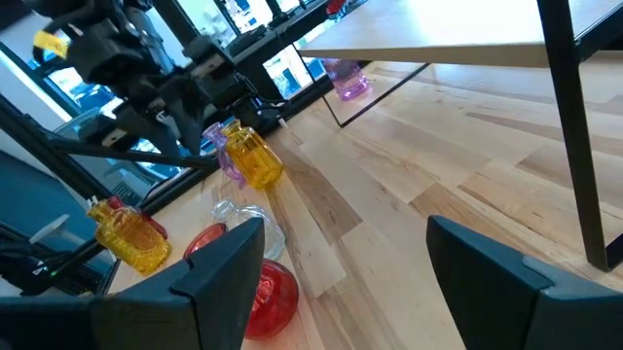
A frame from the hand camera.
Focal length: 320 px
1. If the yellow tag @ column 51, row 43 is going to bump into the red vase @ column 275, row 301 by moving sideways, it has to move which way in the picture, left or right?
right
2. To slip past the yellow tag @ column 51, row 43 without contact, should the gripper travel along the left or right part of the frame?
right
3. To stretch a string straight from the camera to one object, which needs the shorter string, the yellow tag @ column 51, row 43 or the yellow vase @ column 256, row 160?
the yellow tag
4. If you index the photo as a matrix with rows counted from the top, does the yellow vase @ column 256, row 160 sit in a later row than the yellow tag @ column 51, row 43?
yes
5. Suppose one were moved onto the camera's line of sight to the other, both keeping their distances. Which of the yellow tag @ column 51, row 43 or the yellow vase @ column 256, row 160 would do the blocking?
the yellow tag
6. Cropping away the lower part of the picture bit by bit, which of the yellow vase @ column 256, row 160 or the yellow tag @ column 51, row 43 is the last to remain?
the yellow tag
